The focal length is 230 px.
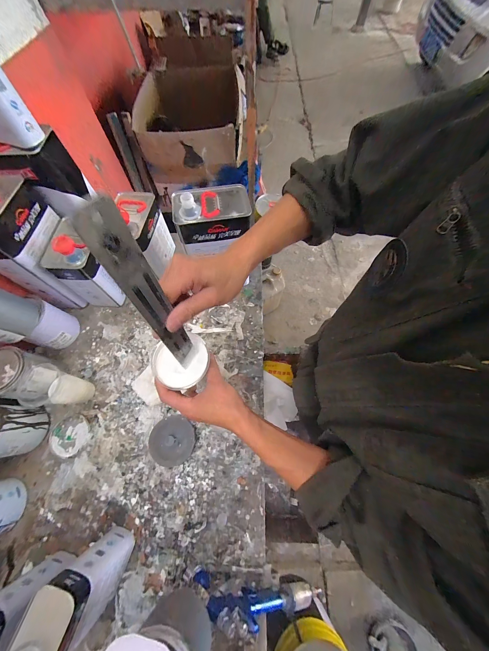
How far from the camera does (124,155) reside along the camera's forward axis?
34.15 inches

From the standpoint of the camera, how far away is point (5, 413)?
46.5 cm

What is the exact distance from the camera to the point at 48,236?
0.55 metres

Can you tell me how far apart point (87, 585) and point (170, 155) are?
3.742 ft

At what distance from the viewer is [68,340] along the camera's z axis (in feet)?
2.04

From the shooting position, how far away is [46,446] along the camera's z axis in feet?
1.77

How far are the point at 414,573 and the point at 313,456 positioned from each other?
12.7 cm

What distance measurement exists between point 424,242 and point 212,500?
0.59 m

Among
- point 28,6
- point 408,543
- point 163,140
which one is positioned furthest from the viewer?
point 163,140

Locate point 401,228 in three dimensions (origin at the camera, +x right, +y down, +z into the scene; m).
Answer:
(0.209, -0.129, 0.301)

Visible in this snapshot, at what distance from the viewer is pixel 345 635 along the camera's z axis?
90.9 cm

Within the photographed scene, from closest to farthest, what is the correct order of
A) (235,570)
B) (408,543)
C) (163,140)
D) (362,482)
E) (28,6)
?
(408,543) < (362,482) < (235,570) < (28,6) < (163,140)

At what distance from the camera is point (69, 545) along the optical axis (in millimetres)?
467

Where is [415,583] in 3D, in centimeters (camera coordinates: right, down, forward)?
(15.3, 23.2, 20.3)

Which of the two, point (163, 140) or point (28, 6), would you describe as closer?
point (28, 6)

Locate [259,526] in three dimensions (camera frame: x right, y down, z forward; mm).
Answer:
(31, 425, 476)

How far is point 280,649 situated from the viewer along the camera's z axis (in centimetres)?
70.0

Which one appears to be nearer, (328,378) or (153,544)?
(328,378)

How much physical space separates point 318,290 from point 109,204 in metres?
1.66

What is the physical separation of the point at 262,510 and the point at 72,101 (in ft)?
3.70

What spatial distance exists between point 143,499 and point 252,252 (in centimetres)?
56.6

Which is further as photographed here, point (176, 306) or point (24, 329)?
point (24, 329)

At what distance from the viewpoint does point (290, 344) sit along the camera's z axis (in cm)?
149.4
